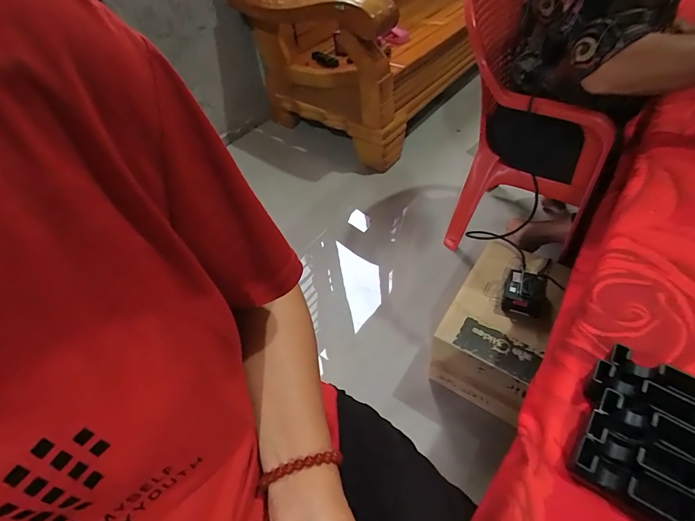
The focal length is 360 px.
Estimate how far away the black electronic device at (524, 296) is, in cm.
76.5
